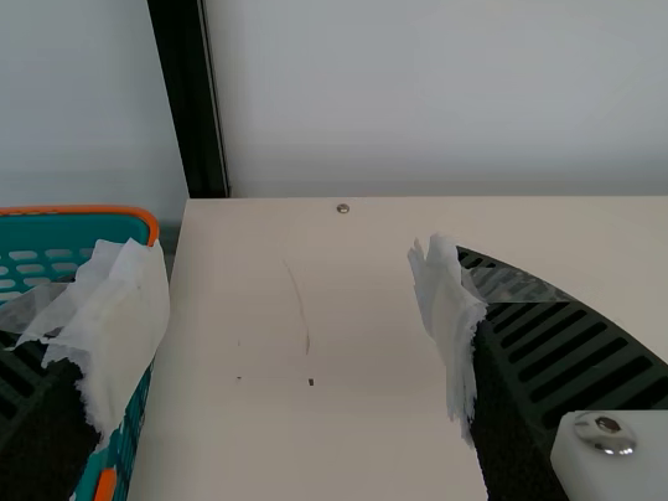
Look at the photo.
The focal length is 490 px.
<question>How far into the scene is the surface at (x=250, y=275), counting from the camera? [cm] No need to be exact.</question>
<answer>Around 46 centimetres</answer>
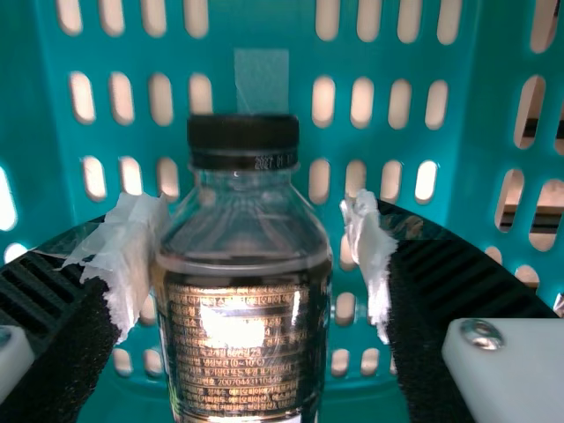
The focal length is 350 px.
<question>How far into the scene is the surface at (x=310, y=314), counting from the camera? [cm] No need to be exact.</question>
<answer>Around 12 centimetres</answer>
